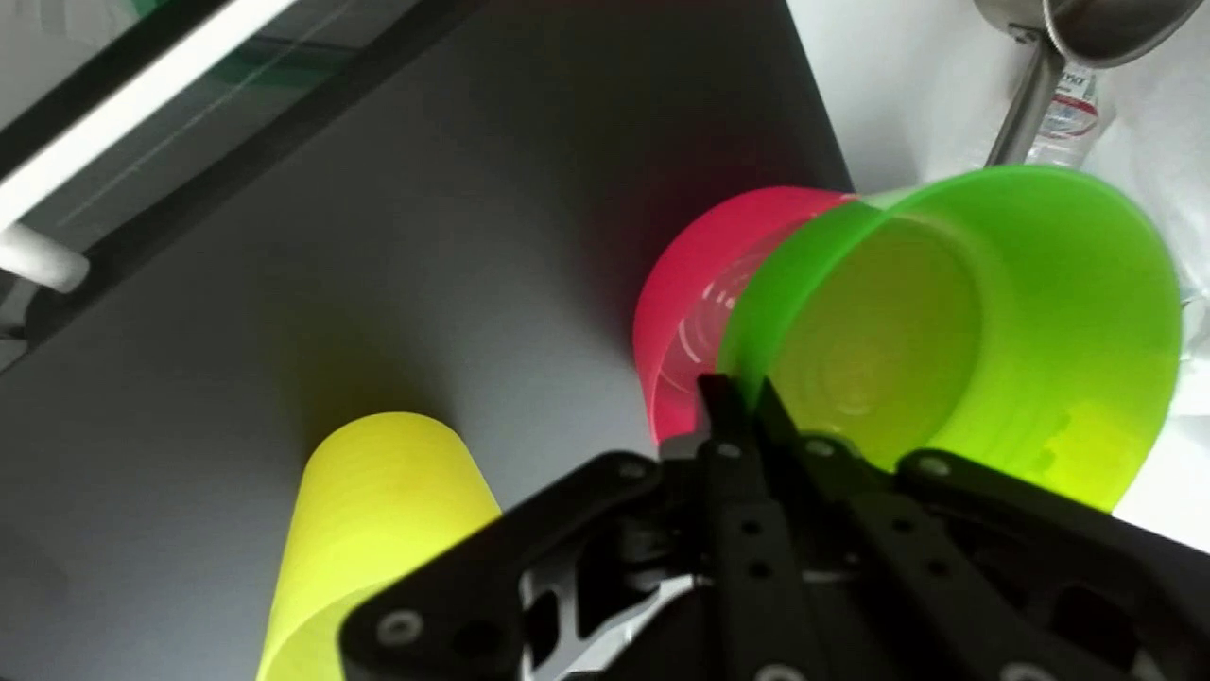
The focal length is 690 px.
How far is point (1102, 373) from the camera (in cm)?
19.5
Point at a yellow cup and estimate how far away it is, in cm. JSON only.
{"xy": [397, 499], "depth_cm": 19.2}
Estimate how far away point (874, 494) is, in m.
0.106
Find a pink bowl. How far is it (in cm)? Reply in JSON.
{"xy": [712, 258], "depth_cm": 21.5}
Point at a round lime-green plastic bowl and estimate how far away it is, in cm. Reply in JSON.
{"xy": [956, 320], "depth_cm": 21.7}
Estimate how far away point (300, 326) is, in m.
0.216
